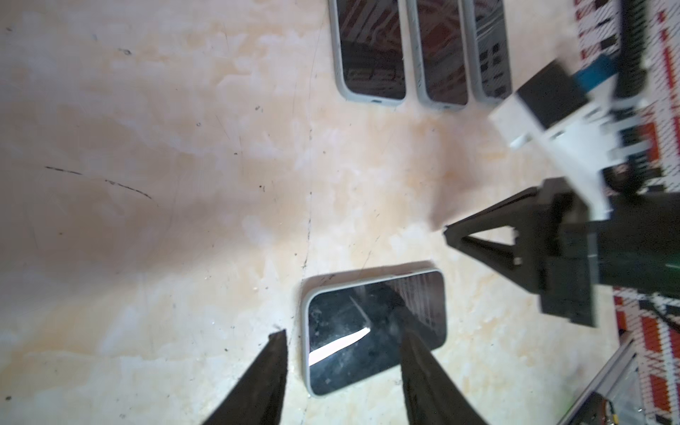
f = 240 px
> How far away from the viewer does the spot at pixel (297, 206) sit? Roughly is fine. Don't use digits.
One hundred eighty-seven millimetres.
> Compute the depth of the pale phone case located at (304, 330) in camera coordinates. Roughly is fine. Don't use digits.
One hundred seventy-seven millimetres.
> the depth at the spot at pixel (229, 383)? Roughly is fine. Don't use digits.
One hundred fifty-nine millimetres.
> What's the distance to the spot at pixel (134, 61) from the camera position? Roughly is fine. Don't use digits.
One hundred forty-five millimetres.
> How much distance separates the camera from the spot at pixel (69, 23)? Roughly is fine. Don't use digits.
One hundred thirty-three millimetres.
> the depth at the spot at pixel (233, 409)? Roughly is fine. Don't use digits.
Fifty-seven millimetres.
